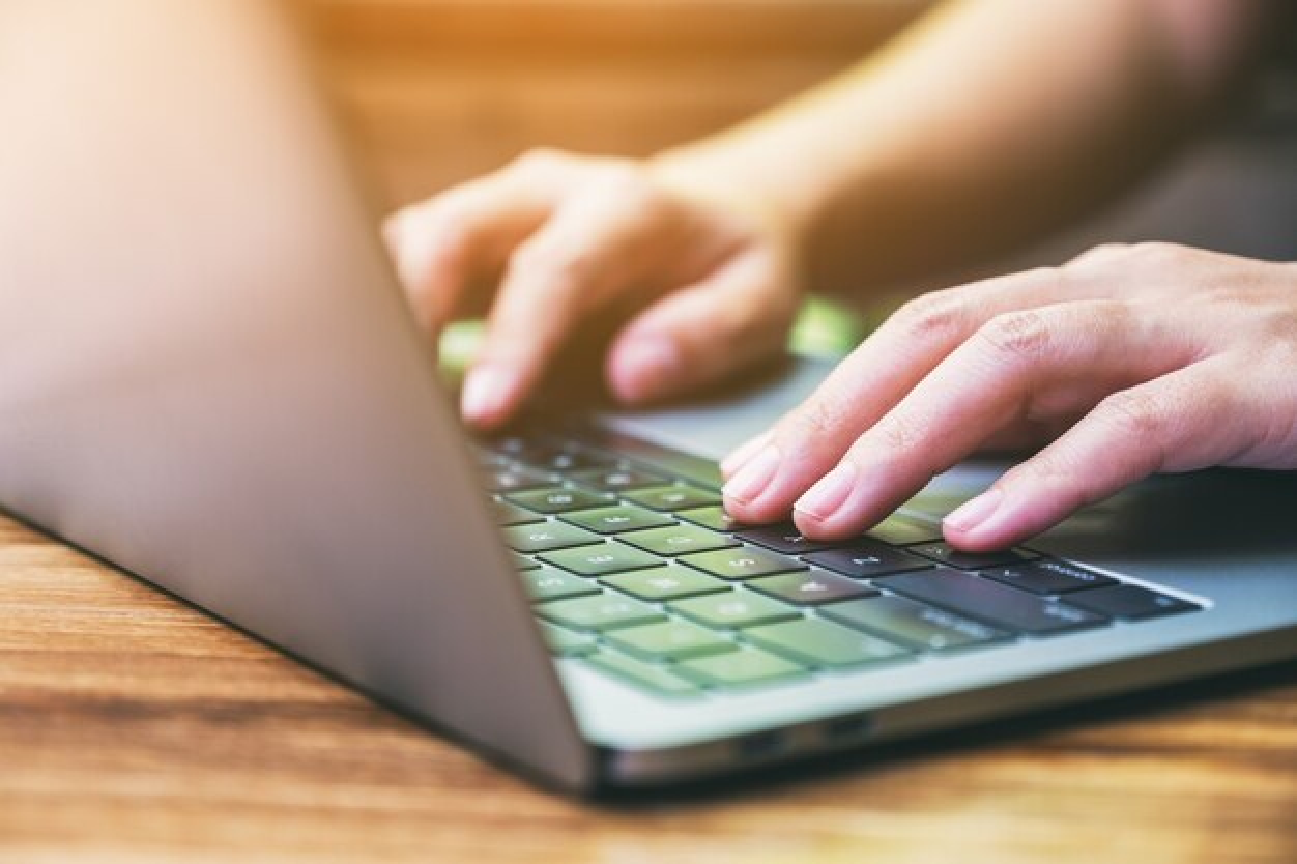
The keyboard key at x=989, y=601 length in cm? 4.2
Give me the depth of the keyboard key at x=989, y=601. (in cm) 45.4
How far back from the lens is the laptop keyboard at x=755, y=583 in cm? 46.1
